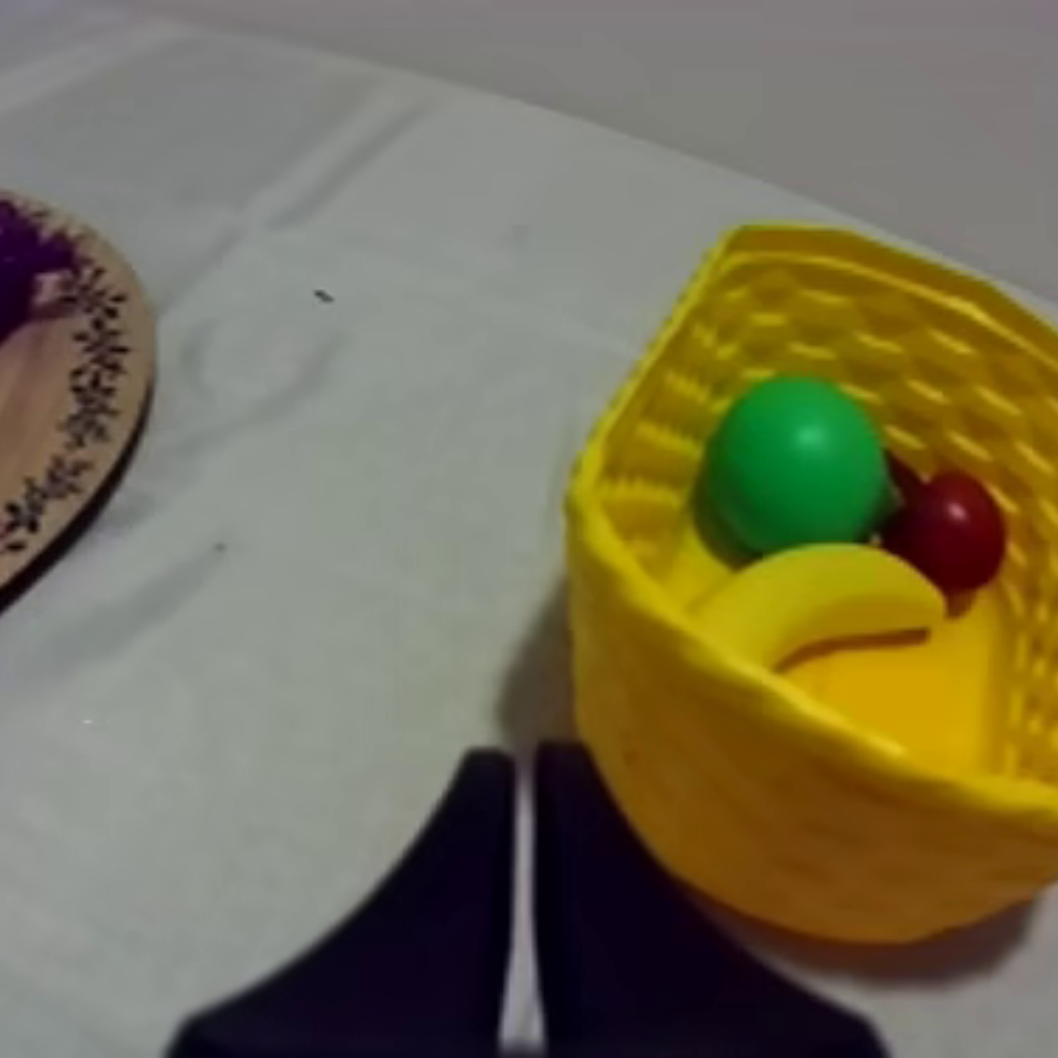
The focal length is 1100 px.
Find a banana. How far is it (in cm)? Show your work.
Position in the image: (817, 603)
Opposite edges: (805, 546), (828, 641)
Size in pixels = sqrt((828 - 805)**2 + (641 - 546)**2) = 98 px
Physical size ~ 3.3 cm
Distance = focal length * physical size / size in pixels = 1100 * 3.3 / 98 = 37.0 cm
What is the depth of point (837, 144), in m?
0.588
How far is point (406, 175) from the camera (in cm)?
52.8
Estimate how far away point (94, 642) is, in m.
0.302
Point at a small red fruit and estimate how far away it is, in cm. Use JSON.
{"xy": [949, 530], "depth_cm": 37.1}
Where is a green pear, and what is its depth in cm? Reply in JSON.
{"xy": [797, 465], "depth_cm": 35.2}
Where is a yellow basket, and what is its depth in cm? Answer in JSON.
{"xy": [915, 820], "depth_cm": 21.3}
